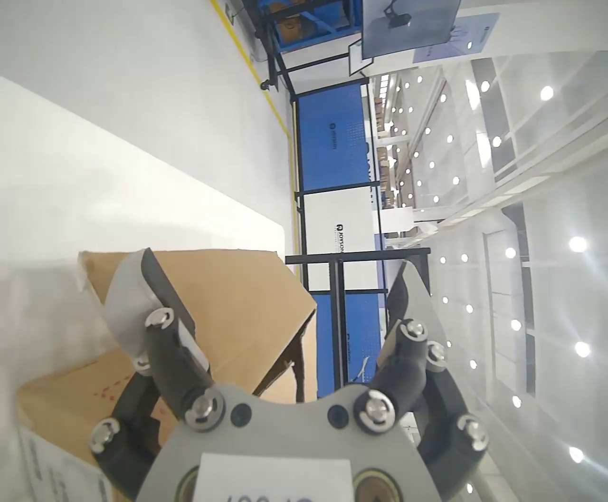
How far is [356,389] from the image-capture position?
0.208ft

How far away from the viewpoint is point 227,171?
5.362ft

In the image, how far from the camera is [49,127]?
0.541 ft

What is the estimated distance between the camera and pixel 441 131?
4539 mm

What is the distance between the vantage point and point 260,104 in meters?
2.259

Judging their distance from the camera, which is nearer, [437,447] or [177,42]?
[437,447]

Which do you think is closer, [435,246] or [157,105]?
[157,105]

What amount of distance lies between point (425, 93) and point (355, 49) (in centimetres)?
288.7

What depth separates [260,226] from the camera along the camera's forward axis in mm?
568

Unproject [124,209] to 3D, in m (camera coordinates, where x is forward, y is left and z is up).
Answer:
(0.230, 0.173, 0.047)

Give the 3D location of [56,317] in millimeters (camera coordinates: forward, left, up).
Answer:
(168, 186, -49)

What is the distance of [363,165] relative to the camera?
302.1cm

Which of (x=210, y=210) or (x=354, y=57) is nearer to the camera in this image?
(x=210, y=210)

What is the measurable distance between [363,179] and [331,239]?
2.941 feet

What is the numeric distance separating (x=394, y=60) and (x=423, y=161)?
2906 mm

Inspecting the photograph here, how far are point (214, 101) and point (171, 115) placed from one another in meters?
0.500

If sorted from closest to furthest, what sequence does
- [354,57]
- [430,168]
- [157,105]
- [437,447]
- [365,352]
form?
[437,447] → [157,105] → [354,57] → [365,352] → [430,168]

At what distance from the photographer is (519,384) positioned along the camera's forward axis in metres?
3.761

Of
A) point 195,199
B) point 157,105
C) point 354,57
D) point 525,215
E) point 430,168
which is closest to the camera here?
point 195,199

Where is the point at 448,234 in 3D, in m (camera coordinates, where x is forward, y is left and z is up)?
(5.246, -3.718, 0.483)

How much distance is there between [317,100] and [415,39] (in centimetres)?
146.5

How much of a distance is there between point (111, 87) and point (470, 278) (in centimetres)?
614.0

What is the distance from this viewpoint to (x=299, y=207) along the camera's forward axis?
3.230m
